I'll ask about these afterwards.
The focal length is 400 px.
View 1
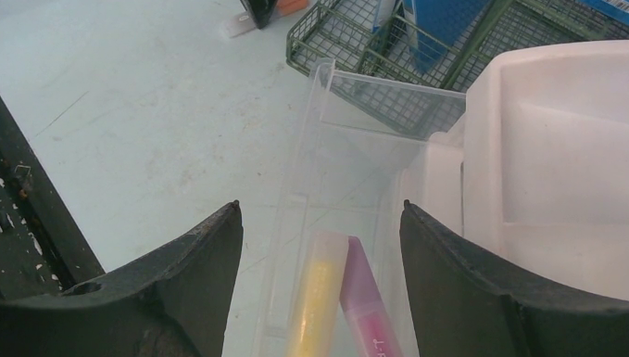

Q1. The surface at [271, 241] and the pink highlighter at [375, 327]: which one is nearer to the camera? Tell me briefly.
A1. The pink highlighter at [375, 327], I think.

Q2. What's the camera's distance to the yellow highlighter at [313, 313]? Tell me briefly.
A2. The camera is 21.4 centimetres from the yellow highlighter at [313, 313].

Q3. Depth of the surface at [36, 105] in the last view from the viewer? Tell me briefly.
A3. Maybe 41.9 centimetres.

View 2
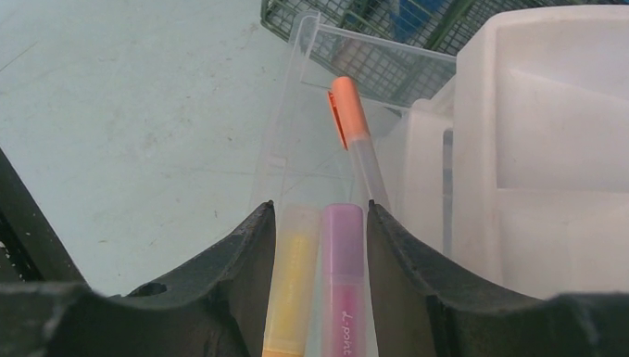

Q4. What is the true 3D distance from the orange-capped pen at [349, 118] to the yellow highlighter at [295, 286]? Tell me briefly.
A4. It's about 10.4 centimetres.

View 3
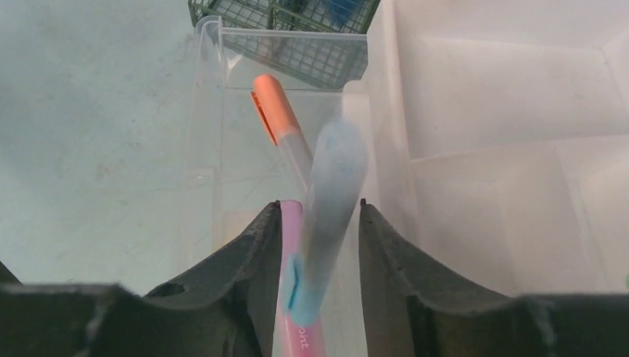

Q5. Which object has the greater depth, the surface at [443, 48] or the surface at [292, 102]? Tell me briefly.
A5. It would be the surface at [292, 102].

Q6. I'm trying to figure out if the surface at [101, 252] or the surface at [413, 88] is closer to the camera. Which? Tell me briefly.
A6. Should be the surface at [413, 88].

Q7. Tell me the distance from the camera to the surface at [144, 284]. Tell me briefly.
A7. Somewhere near 35.1 centimetres.

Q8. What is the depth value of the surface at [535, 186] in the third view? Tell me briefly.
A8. 16.7 centimetres.

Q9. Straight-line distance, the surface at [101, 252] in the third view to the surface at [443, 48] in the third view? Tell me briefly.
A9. Around 32.2 centimetres.

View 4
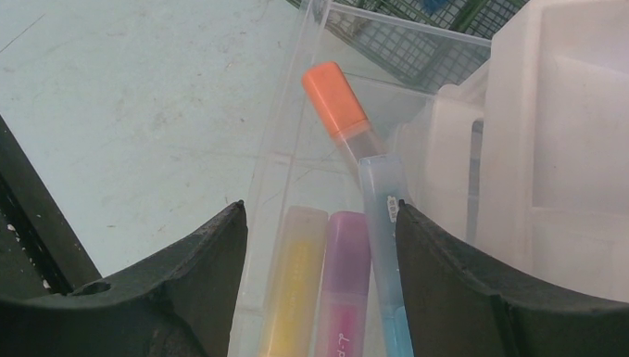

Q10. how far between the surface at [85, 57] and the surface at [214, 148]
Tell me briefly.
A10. Around 14.7 centimetres.

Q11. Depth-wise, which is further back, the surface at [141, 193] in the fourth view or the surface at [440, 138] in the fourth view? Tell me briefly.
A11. Looks like the surface at [141, 193] in the fourth view.

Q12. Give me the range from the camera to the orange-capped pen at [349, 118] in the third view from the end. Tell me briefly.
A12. About 24.4 centimetres.

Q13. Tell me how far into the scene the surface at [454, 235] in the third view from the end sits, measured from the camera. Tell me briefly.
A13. Around 19.1 centimetres.

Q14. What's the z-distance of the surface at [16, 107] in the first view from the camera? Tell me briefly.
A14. Roughly 41.6 centimetres.

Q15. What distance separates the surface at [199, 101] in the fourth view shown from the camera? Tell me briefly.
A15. Its depth is about 37.2 centimetres.

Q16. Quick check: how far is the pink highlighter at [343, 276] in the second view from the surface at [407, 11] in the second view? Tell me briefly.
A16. Around 32.6 centimetres.

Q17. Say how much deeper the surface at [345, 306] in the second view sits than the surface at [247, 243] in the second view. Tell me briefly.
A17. 10.8 centimetres behind.

